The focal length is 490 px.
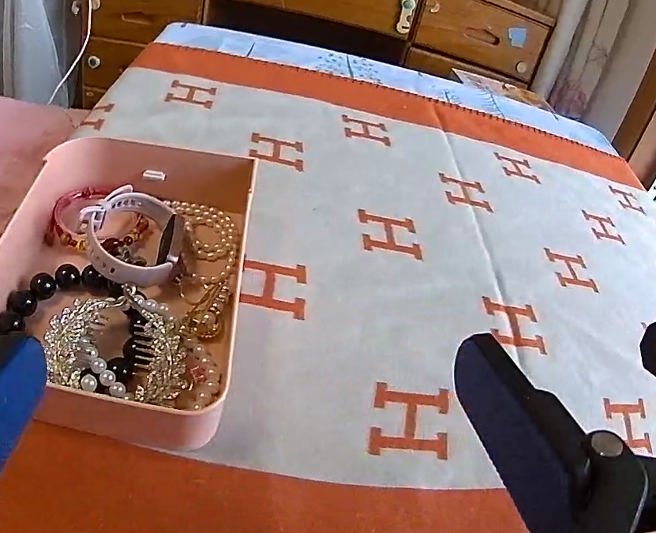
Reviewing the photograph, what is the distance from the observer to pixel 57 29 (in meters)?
1.035

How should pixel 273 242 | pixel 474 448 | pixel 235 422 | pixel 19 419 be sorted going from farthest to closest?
pixel 273 242 → pixel 474 448 → pixel 235 422 → pixel 19 419

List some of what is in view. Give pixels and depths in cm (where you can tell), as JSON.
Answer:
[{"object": "silver rhinestone comb", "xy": [68, 333], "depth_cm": 20.6}, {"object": "red bangle", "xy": [70, 214]}, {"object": "black bead bracelet", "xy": [46, 289]}, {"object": "pink tray", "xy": [224, 281]}, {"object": "pink-strapped watch", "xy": [129, 242], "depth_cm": 27.8}]

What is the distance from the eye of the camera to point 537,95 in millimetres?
1003

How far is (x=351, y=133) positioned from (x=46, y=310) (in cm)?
31.8

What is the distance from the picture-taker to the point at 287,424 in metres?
0.238

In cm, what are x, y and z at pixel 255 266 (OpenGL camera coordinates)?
(-4.6, 0.0, -30.5)

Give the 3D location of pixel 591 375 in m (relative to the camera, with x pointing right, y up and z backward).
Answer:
(0.192, -0.083, -0.309)

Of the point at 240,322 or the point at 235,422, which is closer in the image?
the point at 235,422

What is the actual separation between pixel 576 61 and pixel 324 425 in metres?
1.145

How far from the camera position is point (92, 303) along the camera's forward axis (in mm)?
220

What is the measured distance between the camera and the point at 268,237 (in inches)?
12.82

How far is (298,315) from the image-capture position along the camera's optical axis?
28.7 centimetres

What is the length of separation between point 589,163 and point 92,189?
568mm

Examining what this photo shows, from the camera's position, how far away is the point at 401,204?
0.390 metres

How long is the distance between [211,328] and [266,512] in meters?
0.102

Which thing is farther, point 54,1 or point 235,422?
point 54,1

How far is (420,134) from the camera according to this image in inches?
19.01
